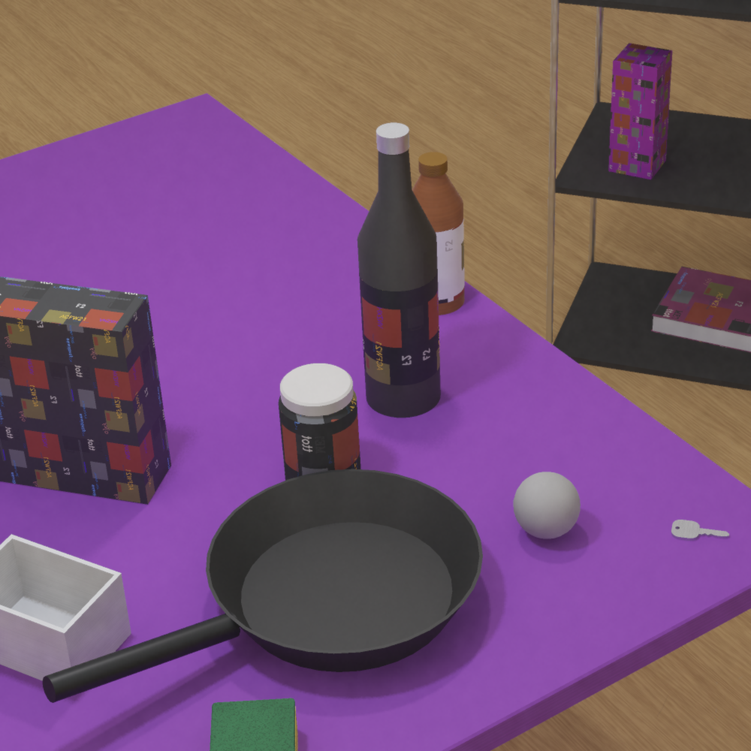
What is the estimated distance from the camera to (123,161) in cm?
223.0

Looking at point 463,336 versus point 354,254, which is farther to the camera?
point 354,254

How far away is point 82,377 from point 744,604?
623mm

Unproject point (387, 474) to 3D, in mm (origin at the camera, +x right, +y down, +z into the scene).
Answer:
(11, 91, 1624)

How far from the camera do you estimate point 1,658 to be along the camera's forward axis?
1.50m

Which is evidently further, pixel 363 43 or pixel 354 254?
pixel 363 43

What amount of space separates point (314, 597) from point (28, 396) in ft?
1.08

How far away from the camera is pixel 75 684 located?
1.39 meters

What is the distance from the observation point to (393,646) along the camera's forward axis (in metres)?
1.45

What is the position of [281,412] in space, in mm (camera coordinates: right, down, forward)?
(-87, 34, 1628)

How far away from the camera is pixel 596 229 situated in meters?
3.26

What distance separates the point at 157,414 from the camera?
1666mm

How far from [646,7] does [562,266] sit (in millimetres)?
720

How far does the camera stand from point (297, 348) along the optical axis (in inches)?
73.83

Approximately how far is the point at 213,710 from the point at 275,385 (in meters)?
0.49

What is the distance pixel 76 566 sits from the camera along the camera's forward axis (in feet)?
4.95

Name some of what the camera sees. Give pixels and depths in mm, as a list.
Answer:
- bottle (399, 288): 1679 mm
- key (693, 531): 1605 mm

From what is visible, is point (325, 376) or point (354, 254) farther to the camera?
point (354, 254)
